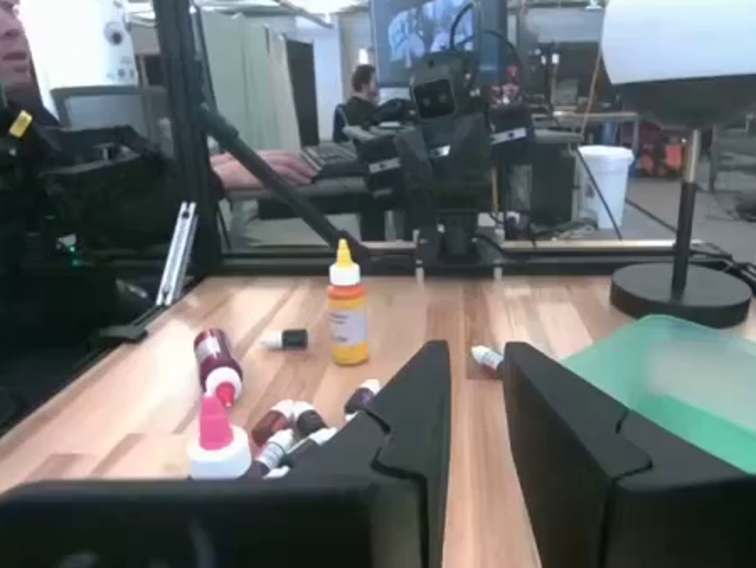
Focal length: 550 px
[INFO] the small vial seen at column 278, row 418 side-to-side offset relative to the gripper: 4.8 inches left
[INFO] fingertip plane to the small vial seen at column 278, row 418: 9.9 inches
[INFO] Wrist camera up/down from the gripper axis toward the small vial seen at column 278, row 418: down
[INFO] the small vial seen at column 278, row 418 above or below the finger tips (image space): below
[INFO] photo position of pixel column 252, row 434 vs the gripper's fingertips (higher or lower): lower
